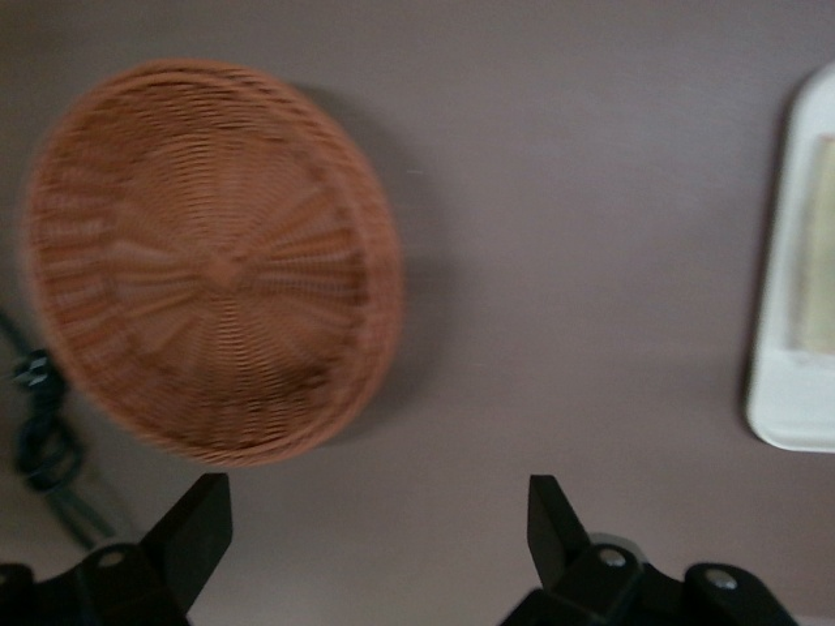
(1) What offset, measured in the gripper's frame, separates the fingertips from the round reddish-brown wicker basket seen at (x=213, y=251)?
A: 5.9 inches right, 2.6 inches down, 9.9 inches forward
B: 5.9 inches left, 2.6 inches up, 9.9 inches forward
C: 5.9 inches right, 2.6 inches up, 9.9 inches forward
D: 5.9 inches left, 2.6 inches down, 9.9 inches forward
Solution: B
